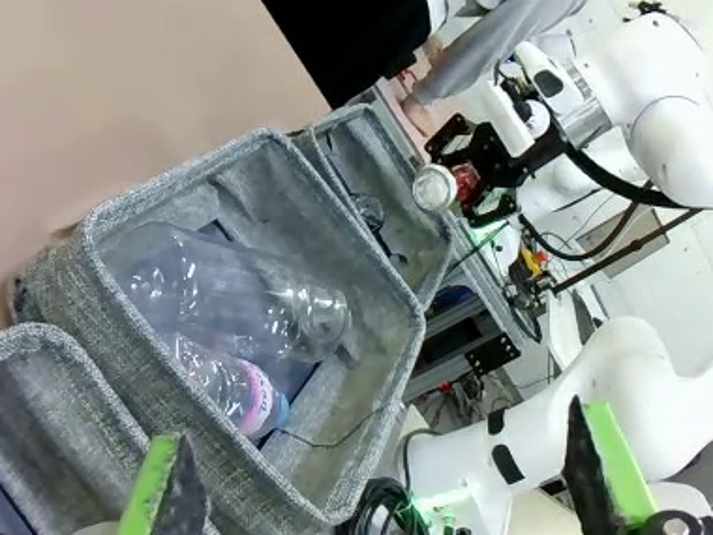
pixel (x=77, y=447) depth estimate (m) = 0.305
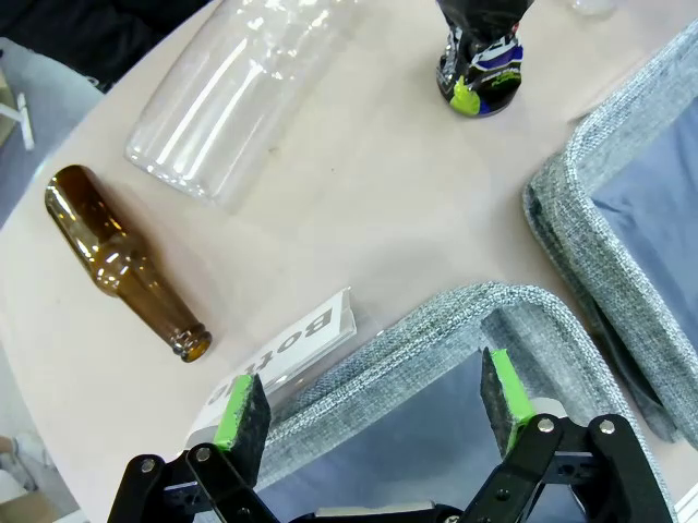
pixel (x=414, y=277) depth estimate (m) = 0.245
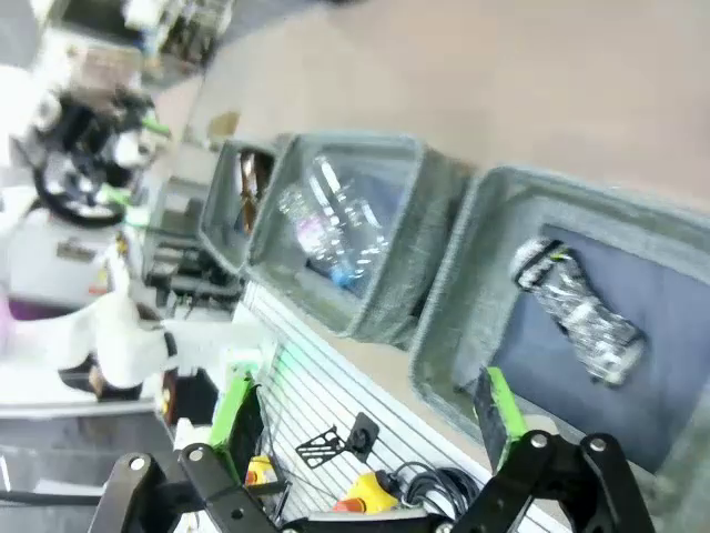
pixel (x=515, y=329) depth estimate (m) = 0.365
